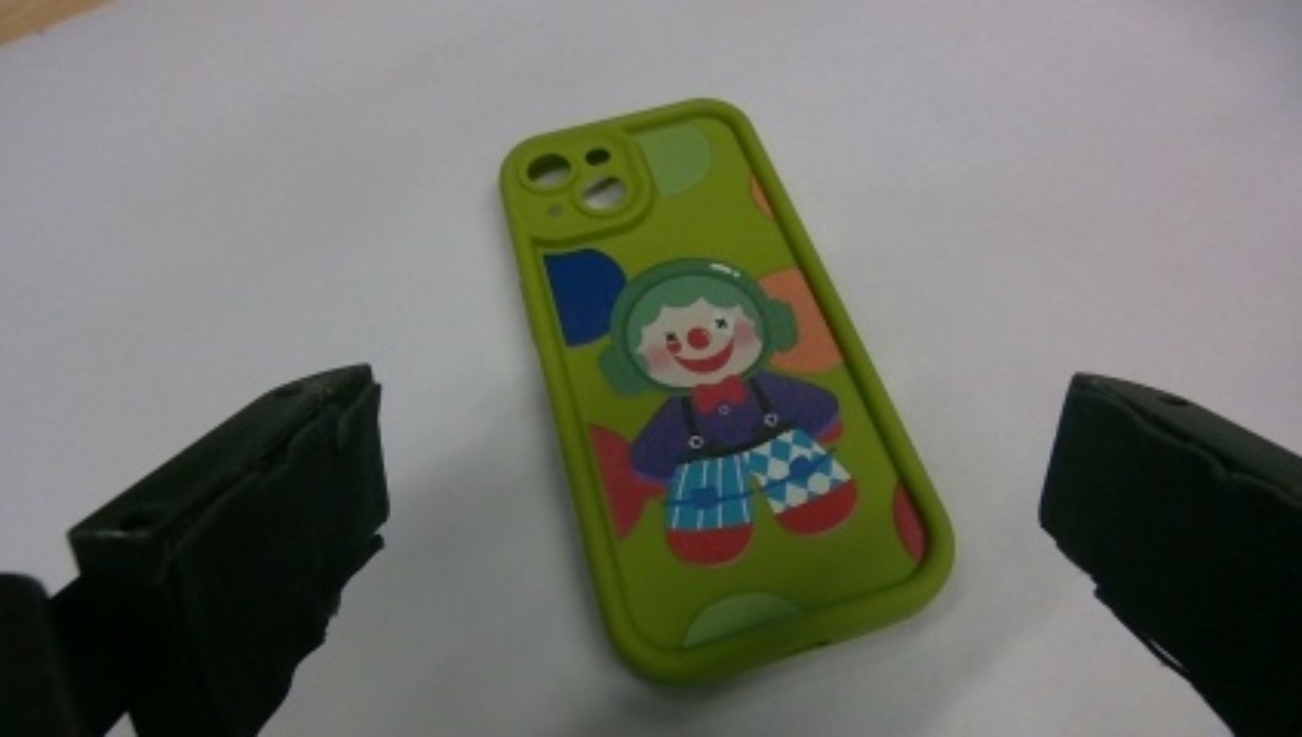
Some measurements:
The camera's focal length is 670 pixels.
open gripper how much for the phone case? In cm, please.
7.4cm.
